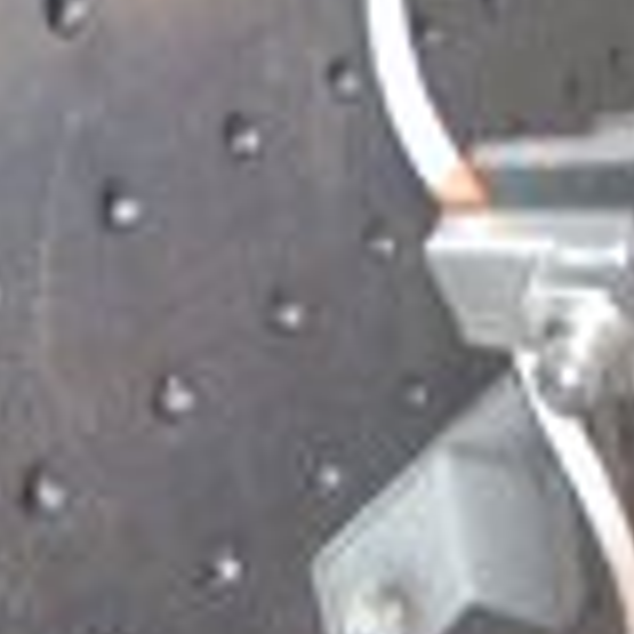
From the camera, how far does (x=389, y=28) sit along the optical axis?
0.490 feet

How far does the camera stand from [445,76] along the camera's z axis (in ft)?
0.567

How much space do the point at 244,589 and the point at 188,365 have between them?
3.2 cm

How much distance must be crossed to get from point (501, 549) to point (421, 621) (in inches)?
0.79

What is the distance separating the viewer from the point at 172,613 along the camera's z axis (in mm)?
135

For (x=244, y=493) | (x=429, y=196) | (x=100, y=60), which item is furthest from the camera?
(x=429, y=196)

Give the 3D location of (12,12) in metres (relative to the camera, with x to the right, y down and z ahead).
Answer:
(-0.045, -0.033, 0.114)

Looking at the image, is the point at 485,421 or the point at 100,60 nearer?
the point at 100,60

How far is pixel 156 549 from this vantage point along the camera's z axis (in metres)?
0.133

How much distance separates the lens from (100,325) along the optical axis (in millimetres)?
126

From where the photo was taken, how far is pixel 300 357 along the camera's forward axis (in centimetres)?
15.1

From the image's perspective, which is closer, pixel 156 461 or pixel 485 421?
pixel 156 461

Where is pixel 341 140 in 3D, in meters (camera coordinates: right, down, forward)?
(0.005, -0.025, 0.155)

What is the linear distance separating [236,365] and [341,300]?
24 mm

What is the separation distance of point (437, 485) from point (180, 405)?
0.061 metres

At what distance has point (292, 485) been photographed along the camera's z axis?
0.151 metres

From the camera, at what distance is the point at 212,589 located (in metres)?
0.140
